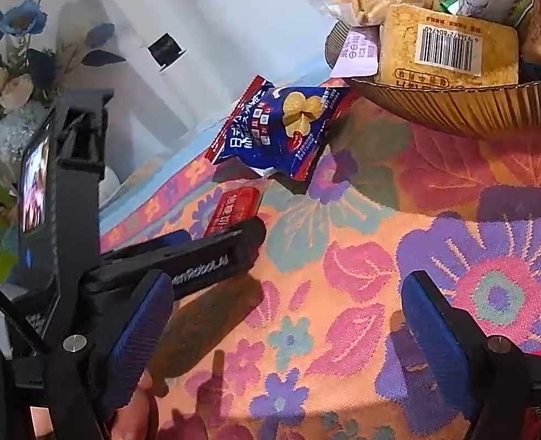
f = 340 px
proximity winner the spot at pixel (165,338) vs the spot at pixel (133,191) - The spot at pixel (165,338)
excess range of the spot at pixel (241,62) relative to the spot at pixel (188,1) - 6.2 centimetres
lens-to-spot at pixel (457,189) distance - 15.7 centimetres
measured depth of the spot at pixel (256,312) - 19.3 centimetres
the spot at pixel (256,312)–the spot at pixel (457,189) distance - 13.1 centimetres
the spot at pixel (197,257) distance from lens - 15.3 centimetres
